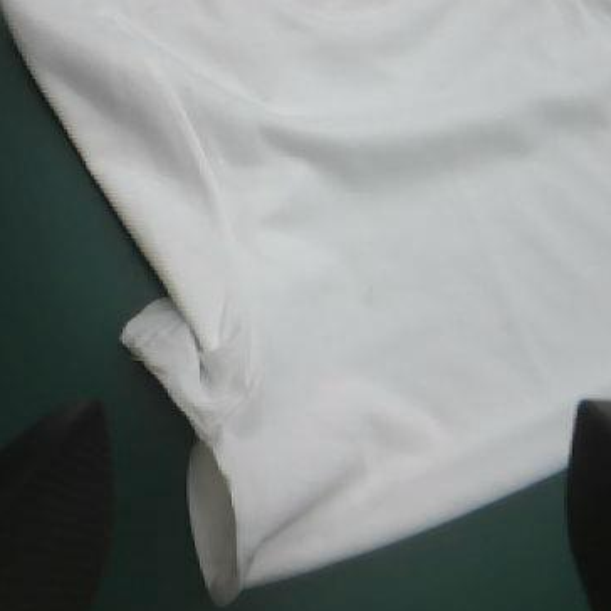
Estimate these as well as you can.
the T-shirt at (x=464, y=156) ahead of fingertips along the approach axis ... 11in
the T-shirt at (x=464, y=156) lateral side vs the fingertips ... Right
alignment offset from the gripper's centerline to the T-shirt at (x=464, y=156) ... 2in to the right; 1in down
